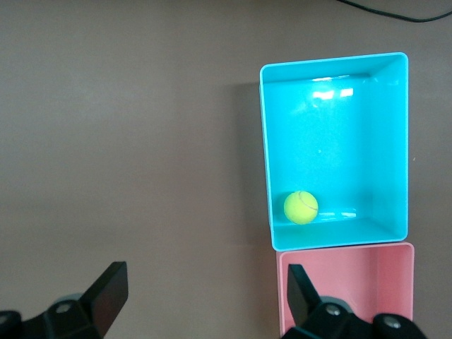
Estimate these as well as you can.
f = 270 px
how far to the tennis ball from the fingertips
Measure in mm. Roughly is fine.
About 387 millimeters from the tennis ball.
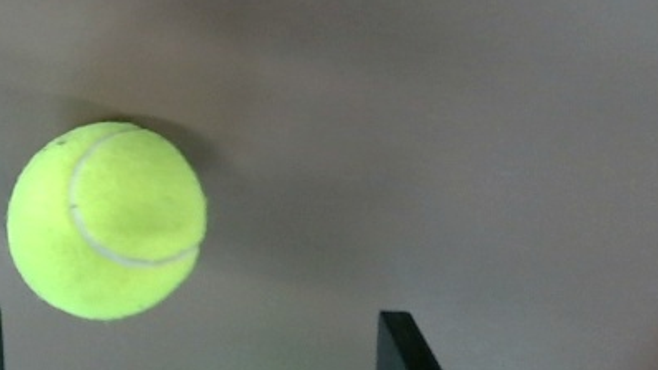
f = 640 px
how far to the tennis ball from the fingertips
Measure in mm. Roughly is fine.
About 44 millimeters from the tennis ball.
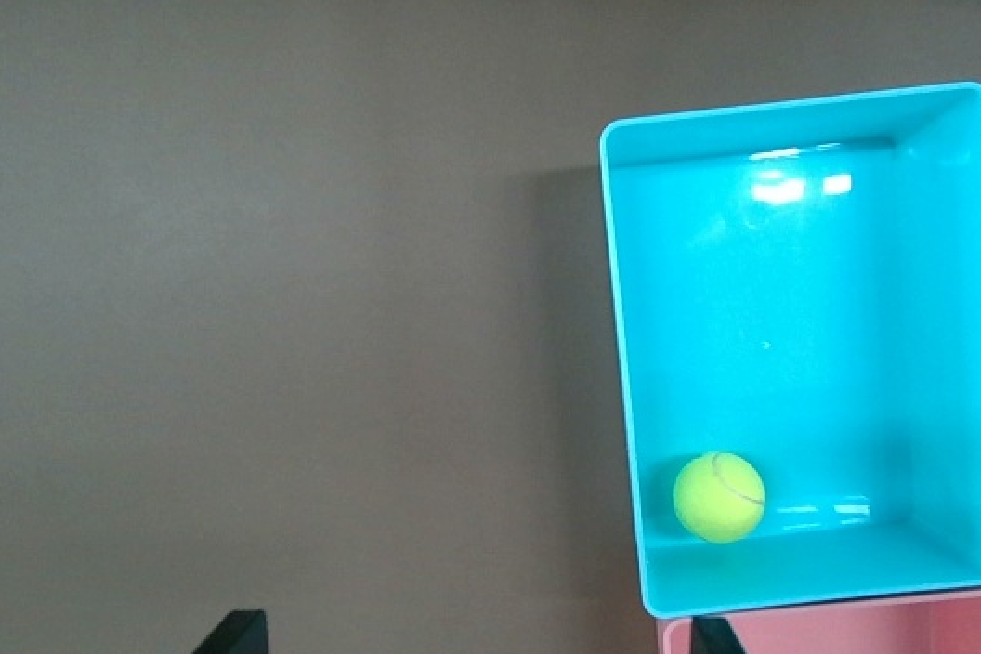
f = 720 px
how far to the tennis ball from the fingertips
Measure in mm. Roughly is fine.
About 375 millimeters from the tennis ball.
